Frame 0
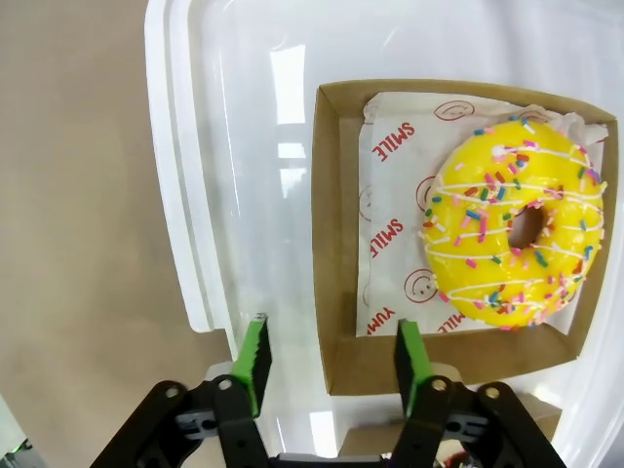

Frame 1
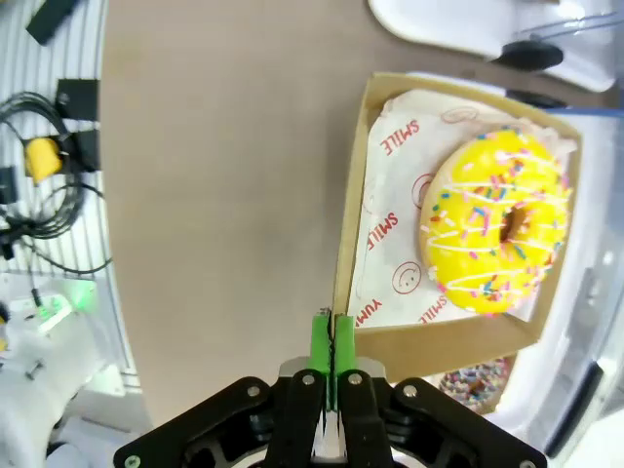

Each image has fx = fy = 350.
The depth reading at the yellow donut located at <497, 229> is 14.8 centimetres.
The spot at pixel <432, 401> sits 9.0 centimetres from the camera.
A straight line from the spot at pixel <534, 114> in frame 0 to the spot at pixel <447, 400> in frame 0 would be 11.8 centimetres long.
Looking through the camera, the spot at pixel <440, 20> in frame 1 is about 25.6 centimetres away.
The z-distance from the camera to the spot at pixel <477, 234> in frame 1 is 14.6 centimetres.
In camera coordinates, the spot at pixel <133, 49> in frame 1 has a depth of 26.6 centimetres.
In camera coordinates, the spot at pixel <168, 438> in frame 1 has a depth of 7.7 centimetres.
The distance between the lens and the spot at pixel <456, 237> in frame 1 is 14.8 centimetres.
